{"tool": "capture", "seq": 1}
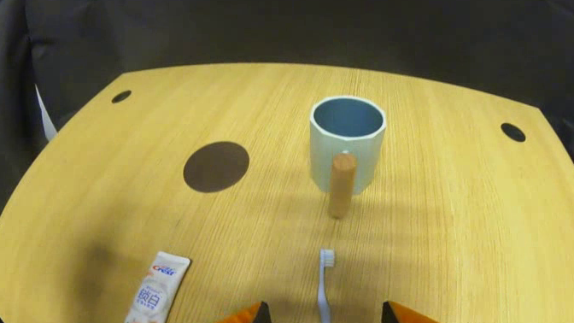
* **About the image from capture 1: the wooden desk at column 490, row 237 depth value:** 23.6 cm
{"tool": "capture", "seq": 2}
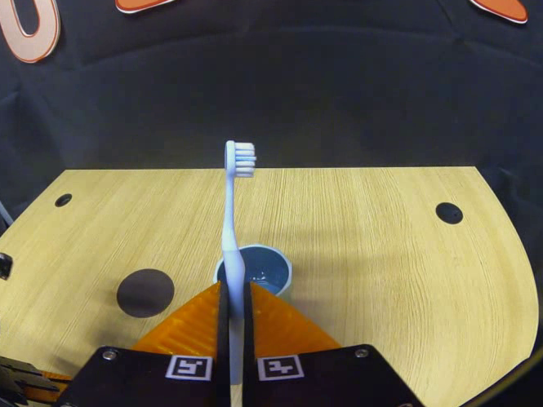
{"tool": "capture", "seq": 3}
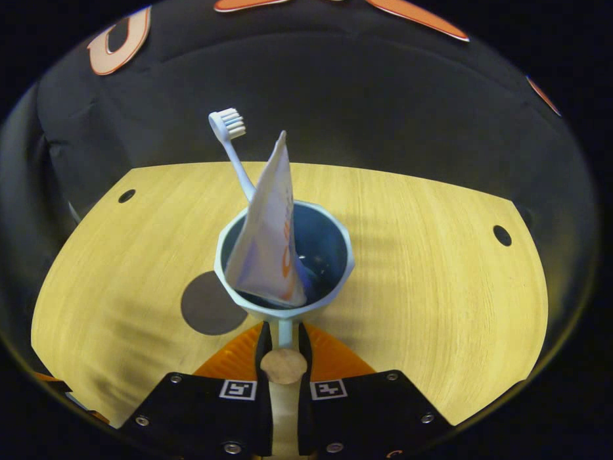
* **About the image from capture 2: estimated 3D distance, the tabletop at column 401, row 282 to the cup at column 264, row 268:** 19.0 cm
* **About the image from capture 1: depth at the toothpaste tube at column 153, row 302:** 20.9 cm
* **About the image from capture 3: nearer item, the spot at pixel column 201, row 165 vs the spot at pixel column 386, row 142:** the spot at pixel column 386, row 142
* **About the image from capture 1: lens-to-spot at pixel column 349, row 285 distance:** 22.2 cm
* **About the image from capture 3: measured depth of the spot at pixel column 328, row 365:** 8.0 cm
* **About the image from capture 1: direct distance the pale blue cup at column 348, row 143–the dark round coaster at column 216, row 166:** 18.5 cm
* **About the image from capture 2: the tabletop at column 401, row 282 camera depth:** 31.0 cm
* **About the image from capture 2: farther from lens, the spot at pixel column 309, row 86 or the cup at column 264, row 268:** the spot at pixel column 309, row 86
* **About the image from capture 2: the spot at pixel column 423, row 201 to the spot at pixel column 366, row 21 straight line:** 33.3 cm
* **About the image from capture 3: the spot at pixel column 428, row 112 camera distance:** 24.1 cm
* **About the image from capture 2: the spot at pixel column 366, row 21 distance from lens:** 25.6 cm
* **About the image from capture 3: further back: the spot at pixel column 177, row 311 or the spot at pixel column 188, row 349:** the spot at pixel column 177, row 311
